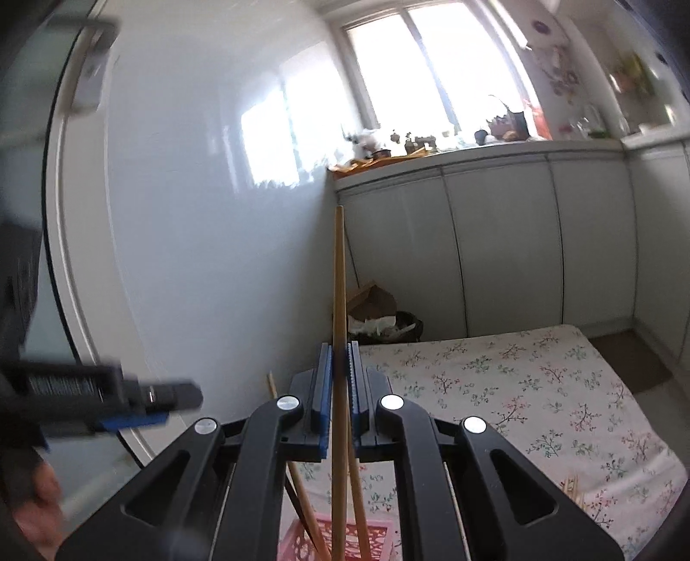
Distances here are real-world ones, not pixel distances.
Question: How far from the spot at (515, 212) is the spot at (253, 194)?
Answer: 80.0cm

Question: Distance of the spot at (323, 147) from the lens?
Answer: 92.6cm

Question: Which is farther away in this picture, the spot at (355, 96) or the spot at (430, 462)?
Answer: the spot at (355, 96)

Question: How far does the spot at (515, 212) lie from the point of view of this shot?
Answer: 72.3cm

Question: distance from camera to the spot at (308, 138)?
Answer: 83.2cm

Question: How far do you reckon the spot at (308, 138) is from the spot at (323, 147)?
Answer: 10.6cm

Question: In terms of depth, which comes first from the camera: the spot at (253, 194) or the spot at (268, 469)?
Answer: the spot at (268, 469)

